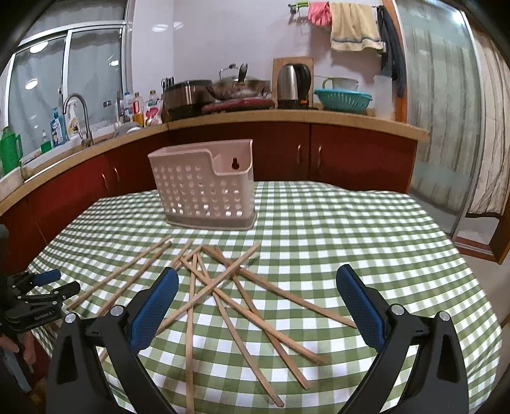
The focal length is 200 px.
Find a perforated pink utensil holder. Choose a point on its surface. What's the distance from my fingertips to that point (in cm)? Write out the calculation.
Where the fingertips would meet: pixel (257, 268), depth ≈ 12.9 cm
Perforated pink utensil holder: pixel (204, 184), depth ≈ 30.4 cm
Ahead = object depth - fingertip depth = 30.4 - 12.9 = 17.5 cm
Right of the fingertips ≈ -8.5 cm
Down from the fingertips ≈ -8.5 cm
Distance = √(ahead² + right² + down²) = √(17.5² + (-8.5)² + (-8.5)²) = 21.2 cm
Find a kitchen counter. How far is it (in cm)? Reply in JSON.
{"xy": [318, 117], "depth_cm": 54.3}
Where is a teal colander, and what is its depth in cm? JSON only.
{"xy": [343, 100], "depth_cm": 70.3}
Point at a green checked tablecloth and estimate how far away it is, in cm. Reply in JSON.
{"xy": [350, 229], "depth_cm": 32.1}
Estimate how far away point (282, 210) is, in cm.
39.4
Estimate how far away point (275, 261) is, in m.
0.273
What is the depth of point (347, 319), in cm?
17.7
